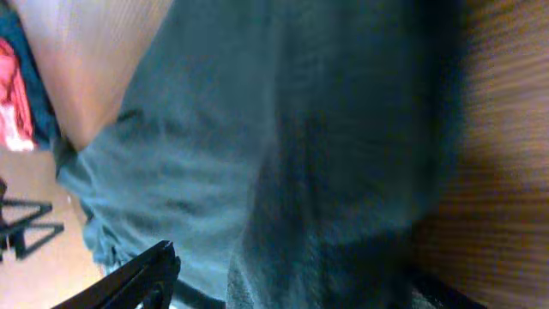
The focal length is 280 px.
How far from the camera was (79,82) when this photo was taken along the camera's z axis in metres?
0.31

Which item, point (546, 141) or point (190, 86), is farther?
point (190, 86)

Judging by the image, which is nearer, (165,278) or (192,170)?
(165,278)

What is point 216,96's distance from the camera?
0.13m

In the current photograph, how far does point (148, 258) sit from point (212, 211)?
81 millimetres

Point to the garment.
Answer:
[300,154]

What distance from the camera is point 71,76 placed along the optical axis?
0.33m

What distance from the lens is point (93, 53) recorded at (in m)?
0.24

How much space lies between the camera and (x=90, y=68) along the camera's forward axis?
25.7 centimetres

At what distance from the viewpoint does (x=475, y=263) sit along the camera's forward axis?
7.1 centimetres

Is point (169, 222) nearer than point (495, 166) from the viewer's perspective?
No

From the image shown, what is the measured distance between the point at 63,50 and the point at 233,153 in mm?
315

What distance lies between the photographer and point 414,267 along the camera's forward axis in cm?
7.2

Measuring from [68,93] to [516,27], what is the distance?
1.480 feet

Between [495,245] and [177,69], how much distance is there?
14.5 cm

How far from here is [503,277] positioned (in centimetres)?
6.7

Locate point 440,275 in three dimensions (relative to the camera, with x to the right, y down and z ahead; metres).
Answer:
(0.048, 0.035, 0.079)

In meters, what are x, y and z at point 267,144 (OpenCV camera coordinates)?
(-0.002, -0.004, 0.110)
